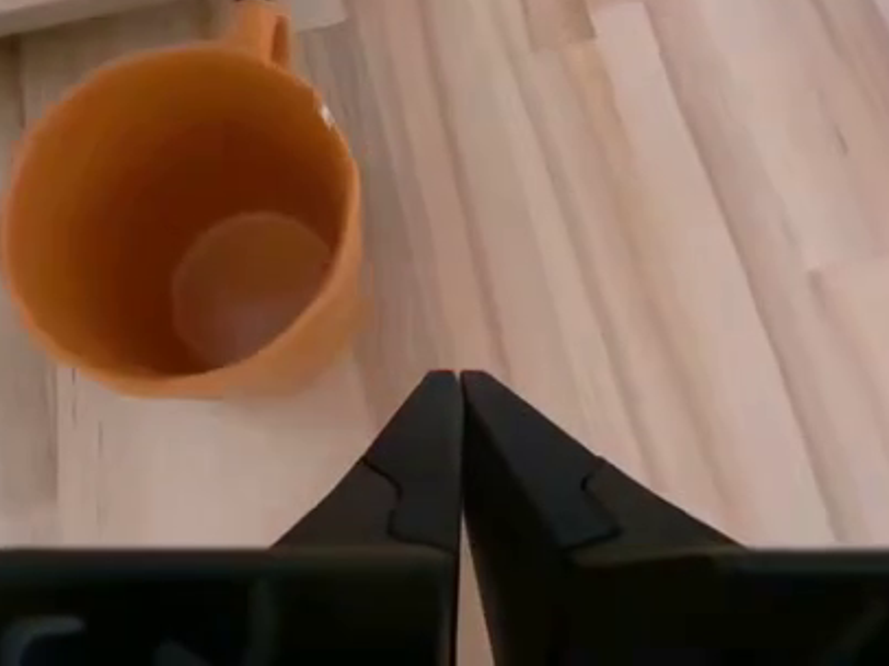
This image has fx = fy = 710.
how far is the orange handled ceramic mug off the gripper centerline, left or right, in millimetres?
left 87 mm
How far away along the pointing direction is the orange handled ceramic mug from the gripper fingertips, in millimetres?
141 mm
